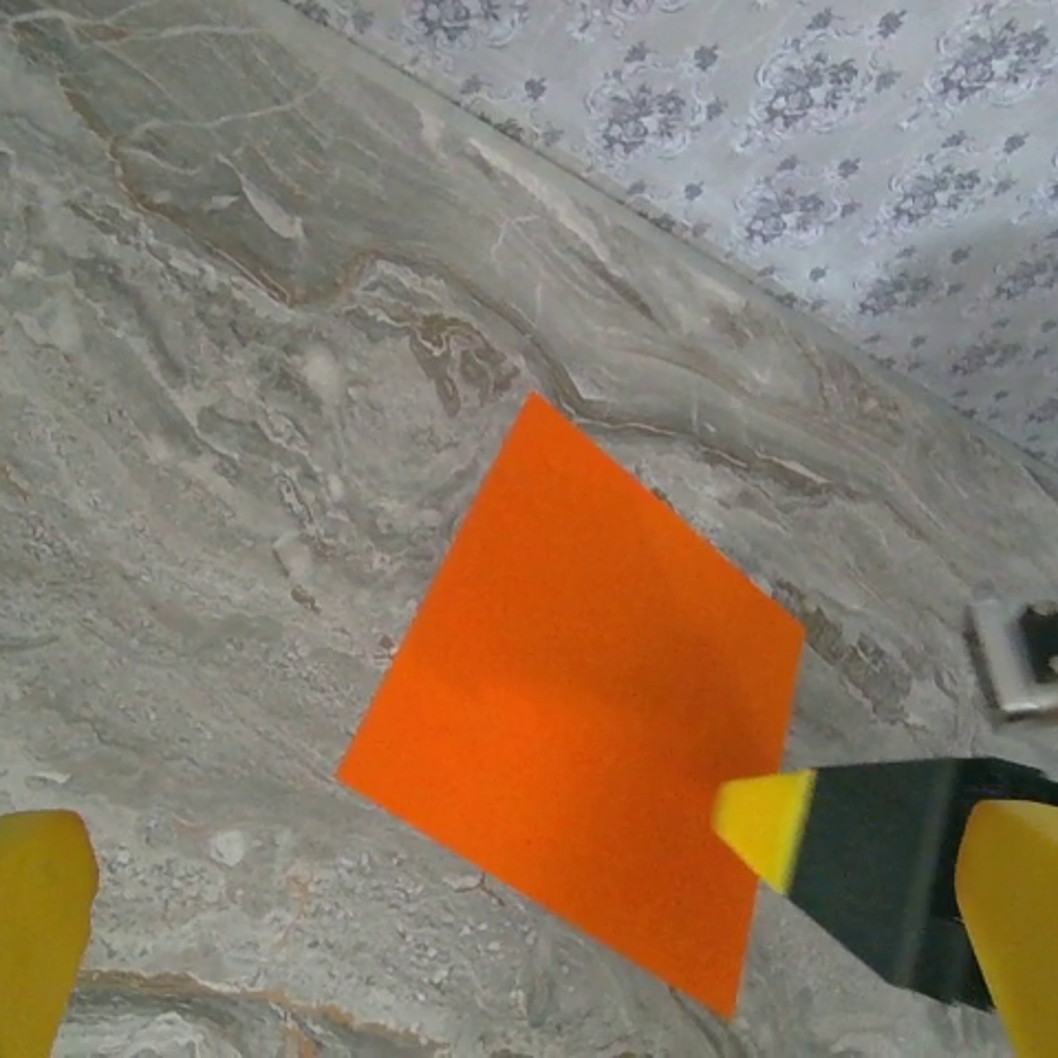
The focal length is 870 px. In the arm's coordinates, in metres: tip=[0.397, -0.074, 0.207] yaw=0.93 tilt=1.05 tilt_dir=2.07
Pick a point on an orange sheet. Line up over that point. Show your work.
Orange sheet: pixel (589, 673)
Going straight down, the gripper lands at: (111, 911)
Error right in the image ≈ 0.170 m
Error up in the image ≈ 0.096 m
Image right, in the arm's axes = (cos(yaw), sin(yaw)) = (cos(0.93), sin(0.93)) = (0.598, 0.802)
Image up, in the arm's axes = (-sin(yaw), cos(yaw)) = (-0.802, 0.598)
Move = error right · image right + error up · image up = 0.170 · (0.598, 0.802) + 0.096 · (-0.802, 0.598) = (0.025, 0.194) m
Goal = tip + move = (0.397, -0.074) + (0.025, 0.194) = (0.422, 0.120) m
Distance to move = √(0.025² + 0.194²) = 0.196 m
Lined up to begin with (within 0.02 m)? 0.196 ≥ 0.02, so no
